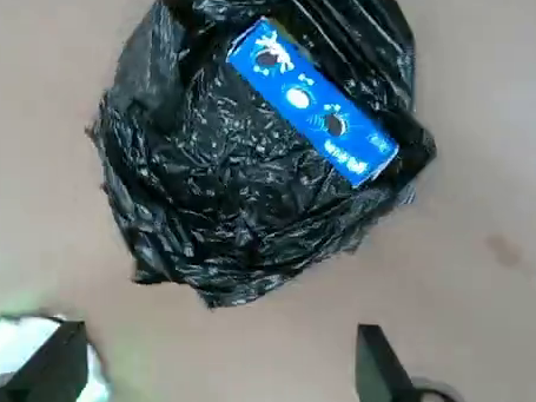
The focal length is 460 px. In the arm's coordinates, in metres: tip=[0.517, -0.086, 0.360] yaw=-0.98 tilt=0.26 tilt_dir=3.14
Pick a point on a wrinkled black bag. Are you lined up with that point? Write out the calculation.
Wrinkled black bag: pixel (226, 204)
Spot straight below the gripper: (294, 118)
Error right in the picture ~ -0.077 m
Error up in the picture ~ -0.102 m
Picture right, in the arm's axes = (cos(yaw), sin(yaw)) = (cos(-0.98), sin(-0.98)) = (0.557, -0.830)
Picture up, in the arm's axes = (-sin(yaw), cos(yaw)) = (0.830, 0.557)
Move = error right * picture right + error up * picture up = -0.077 * (0.557, -0.830) + (-0.102) * (0.830, 0.557) = (-0.128, 0.007) m
Goal = tip + move = (0.517, -0.086) + (-0.128, 0.007) = (0.389, -0.079) m
Distance to move = sqrt((-0.128)**2 + 0.007**2) = 0.128 m
Lined up (within 0.02 m)? 0.128 >= 0.02, so no
